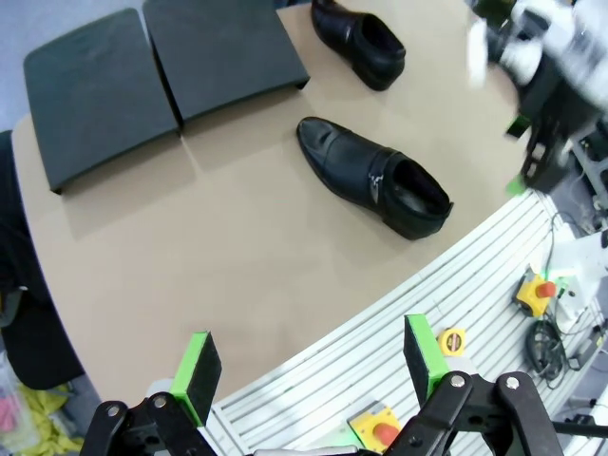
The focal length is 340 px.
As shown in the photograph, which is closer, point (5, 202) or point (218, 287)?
point (218, 287)

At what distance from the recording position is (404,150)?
0.595 metres

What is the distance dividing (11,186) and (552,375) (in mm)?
1552

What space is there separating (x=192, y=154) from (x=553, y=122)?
0.487 meters

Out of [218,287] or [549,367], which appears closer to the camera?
[218,287]

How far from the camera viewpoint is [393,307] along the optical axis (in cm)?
66.8

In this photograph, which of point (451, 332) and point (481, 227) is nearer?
point (451, 332)

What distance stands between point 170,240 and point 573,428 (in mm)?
1031

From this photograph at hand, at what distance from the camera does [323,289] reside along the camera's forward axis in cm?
50.4

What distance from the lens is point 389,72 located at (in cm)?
56.6

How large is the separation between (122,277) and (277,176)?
282 mm

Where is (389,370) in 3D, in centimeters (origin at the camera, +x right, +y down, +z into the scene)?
(16.7, 26.8, 63.3)

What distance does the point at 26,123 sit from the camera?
18.22 inches

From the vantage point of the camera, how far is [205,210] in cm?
49.9

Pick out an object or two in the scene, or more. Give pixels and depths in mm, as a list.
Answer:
- tabletop [238, 247]: 495 mm

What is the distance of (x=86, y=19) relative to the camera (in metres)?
1.462

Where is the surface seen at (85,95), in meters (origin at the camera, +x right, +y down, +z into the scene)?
(-0.325, -0.205, 0.411)

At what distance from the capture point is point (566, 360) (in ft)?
2.241
